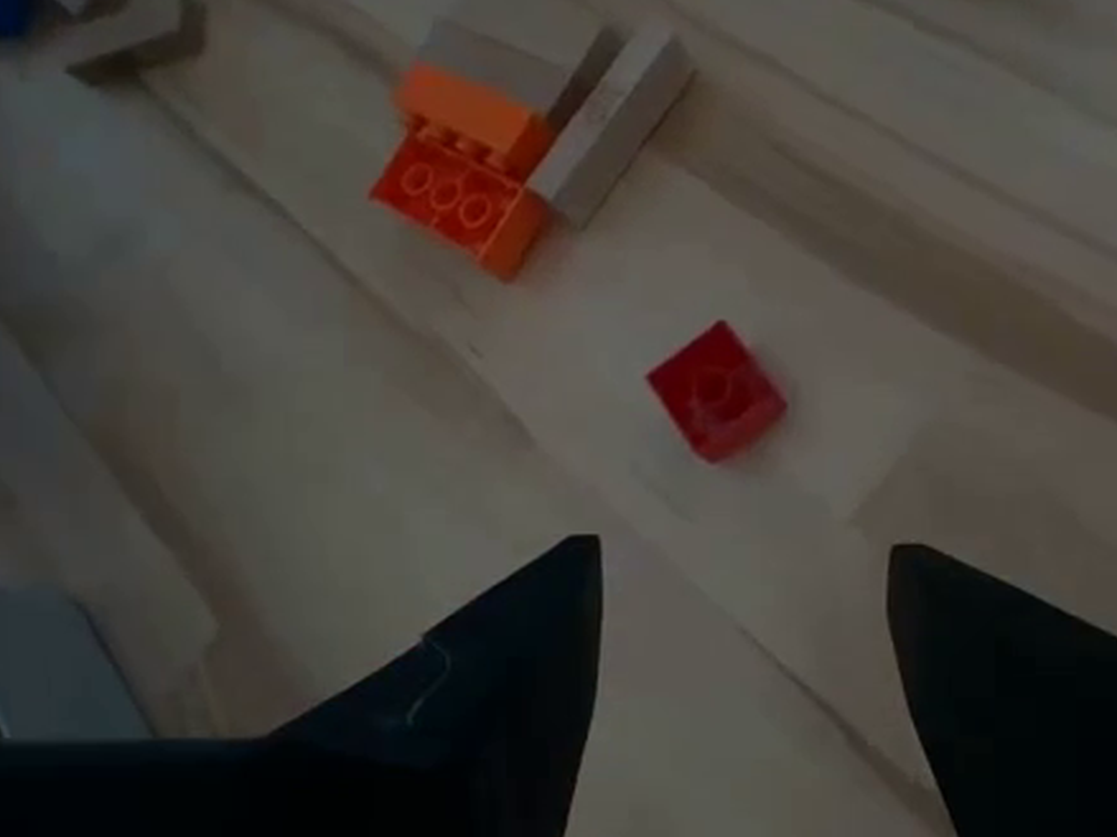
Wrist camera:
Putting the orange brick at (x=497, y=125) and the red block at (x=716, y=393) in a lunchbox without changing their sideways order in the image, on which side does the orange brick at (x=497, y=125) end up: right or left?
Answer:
left
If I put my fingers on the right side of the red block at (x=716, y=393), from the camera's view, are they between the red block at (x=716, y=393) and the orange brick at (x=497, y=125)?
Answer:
no
